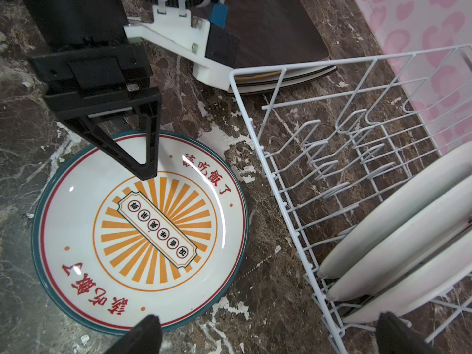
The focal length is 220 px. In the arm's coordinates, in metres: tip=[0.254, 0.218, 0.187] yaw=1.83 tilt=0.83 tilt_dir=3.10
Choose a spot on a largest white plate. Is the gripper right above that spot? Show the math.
Largest white plate: pixel (450, 168)
Where the gripper would land: (220, 296)
Gap right in the image ≈ 0.142 m
Gap up in the image ≈ 0.088 m
Image right, in the arm's axes = (cos(yaw), sin(yaw)) = (cos(1.83), sin(1.83)) = (-0.256, 0.967)
Image up, in the arm's axes = (-sin(yaw), cos(yaw)) = (-0.967, -0.256)
Move = gap right × image right + gap up × image up = 0.142 × (-0.256, 0.967) + 0.088 × (-0.967, -0.256) = (-0.121, 0.115) m
Target = tip + move = (0.254, 0.218) + (-0.121, 0.115) = (0.133, 0.333) m
Length of the move = √((-0.121)² + 0.115²) = 0.167 m
Lined up (within 0.02 m)? 0.167 ≥ 0.02, so no
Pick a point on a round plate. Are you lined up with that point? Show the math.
Round plate: pixel (139, 247)
Where the gripper would land: (220, 296)
Gap right in the image ≈ -0.087 m
Gap up in the image ≈ 0.047 m
Image right, in the arm's axes = (cos(yaw), sin(yaw)) = (cos(1.83), sin(1.83)) = (-0.256, 0.967)
Image up, in the arm's axes = (-sin(yaw), cos(yaw)) = (-0.967, -0.256)
Move = gap right × image right + gap up × image up = -0.087 × (-0.256, 0.967) + 0.047 × (-0.967, -0.256) = (-0.023, -0.096) m
Target = tip + move = (0.254, 0.218) + (-0.023, -0.096) = (0.231, 0.122) m
Length of the move = √((-0.023)² + (-0.096)²) = 0.099 m
Lined up (within 0.02 m)? 0.099 ≥ 0.02, so no
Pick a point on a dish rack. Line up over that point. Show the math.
Dish rack: pixel (337, 160)
Where the gripper would land: (220, 296)
Gap right in the image ≈ 0.181 m
Gap up in the image ≈ 0.188 m
Image right, in the arm's axes = (cos(yaw), sin(yaw)) = (cos(1.83), sin(1.83)) = (-0.256, 0.967)
Image up, in the arm's axes = (-sin(yaw), cos(yaw)) = (-0.967, -0.256)
Move = gap right × image right + gap up × image up = 0.181 × (-0.256, 0.967) + 0.188 × (-0.967, -0.256) = (-0.228, 0.127) m
Target = tip + move = (0.254, 0.218) + (-0.228, 0.127) = (0.026, 0.345) m
Length of the move = √((-0.228)² + 0.127²) = 0.261 m
Lined up to begin with (within 0.02 m)? 0.261 ≥ 0.02, so no
